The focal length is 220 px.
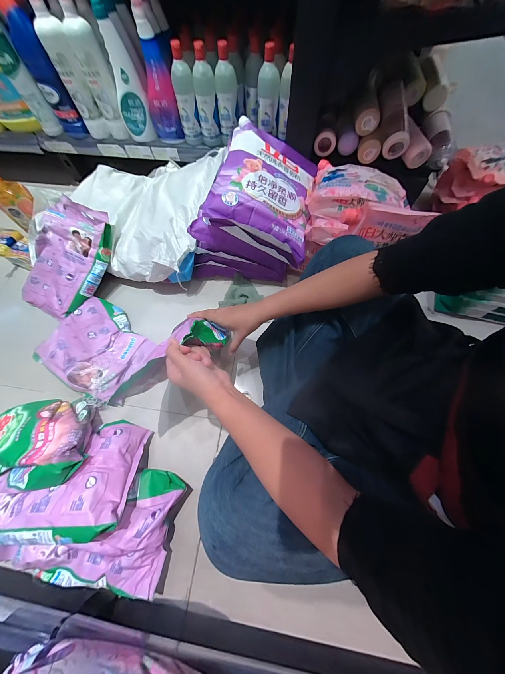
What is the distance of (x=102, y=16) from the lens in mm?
563

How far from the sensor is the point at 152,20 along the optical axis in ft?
1.871

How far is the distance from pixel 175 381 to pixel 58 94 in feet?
3.354

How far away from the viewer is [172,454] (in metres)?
0.529

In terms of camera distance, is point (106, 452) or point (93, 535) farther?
point (106, 452)

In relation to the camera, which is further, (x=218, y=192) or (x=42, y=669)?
(x=218, y=192)

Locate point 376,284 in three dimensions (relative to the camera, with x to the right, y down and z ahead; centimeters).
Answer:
(20.0, -8.5, 35.9)

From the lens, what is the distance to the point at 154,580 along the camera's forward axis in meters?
0.411

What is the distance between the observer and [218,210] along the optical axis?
1.693 feet

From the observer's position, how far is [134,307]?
743mm

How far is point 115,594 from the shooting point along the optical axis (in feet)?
1.333

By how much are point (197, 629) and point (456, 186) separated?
1.265 m

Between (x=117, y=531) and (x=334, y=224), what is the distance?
795 mm

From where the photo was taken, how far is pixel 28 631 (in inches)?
11.65

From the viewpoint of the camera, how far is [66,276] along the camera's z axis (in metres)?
0.629

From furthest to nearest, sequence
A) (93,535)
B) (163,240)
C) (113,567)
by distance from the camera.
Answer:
1. (163,240)
2. (113,567)
3. (93,535)

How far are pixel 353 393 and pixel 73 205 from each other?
859mm

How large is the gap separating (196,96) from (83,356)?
2.615 feet

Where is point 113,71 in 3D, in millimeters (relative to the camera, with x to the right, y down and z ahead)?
(-399, -760, 639)

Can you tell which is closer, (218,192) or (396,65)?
(218,192)

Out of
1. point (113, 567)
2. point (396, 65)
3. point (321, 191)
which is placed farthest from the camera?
point (396, 65)

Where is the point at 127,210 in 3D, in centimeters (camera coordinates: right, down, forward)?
(-40.3, -40.9, 72.0)

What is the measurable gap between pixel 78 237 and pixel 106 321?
0.820 feet
